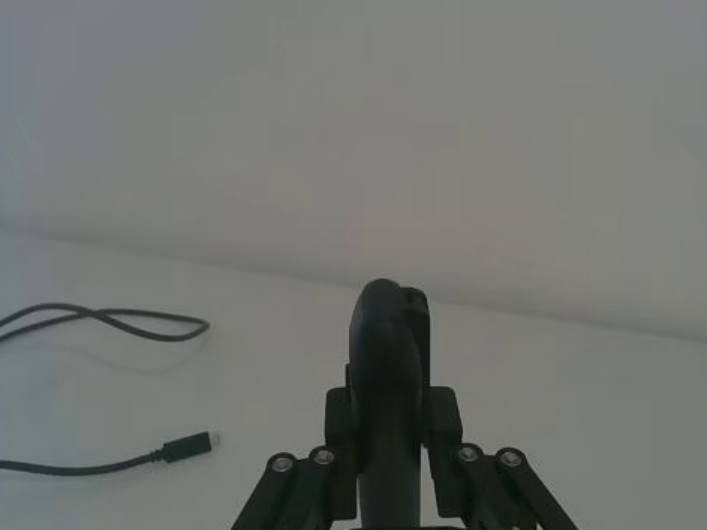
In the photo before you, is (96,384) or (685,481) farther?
(96,384)

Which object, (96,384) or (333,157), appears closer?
(96,384)

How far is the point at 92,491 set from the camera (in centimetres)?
36.6

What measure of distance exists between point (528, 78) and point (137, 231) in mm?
498

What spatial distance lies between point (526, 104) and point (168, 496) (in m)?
0.43

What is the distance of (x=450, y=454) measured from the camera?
152 millimetres

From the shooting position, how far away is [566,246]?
0.57 m

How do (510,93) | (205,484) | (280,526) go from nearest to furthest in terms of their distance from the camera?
(280,526), (205,484), (510,93)

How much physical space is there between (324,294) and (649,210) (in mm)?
329

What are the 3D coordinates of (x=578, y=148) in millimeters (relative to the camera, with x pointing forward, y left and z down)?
(531, -205, -105)

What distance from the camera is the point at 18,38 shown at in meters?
0.69

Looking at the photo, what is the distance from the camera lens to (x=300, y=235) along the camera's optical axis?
671 mm

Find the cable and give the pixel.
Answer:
[51, 469]

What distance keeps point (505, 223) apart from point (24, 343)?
46.1cm

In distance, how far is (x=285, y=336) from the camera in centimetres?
54.3

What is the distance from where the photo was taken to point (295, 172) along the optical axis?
2.102 ft

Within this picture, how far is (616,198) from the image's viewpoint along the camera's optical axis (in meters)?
0.54

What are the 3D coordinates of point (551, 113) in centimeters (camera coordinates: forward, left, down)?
(52.7, -17.8, -13.7)
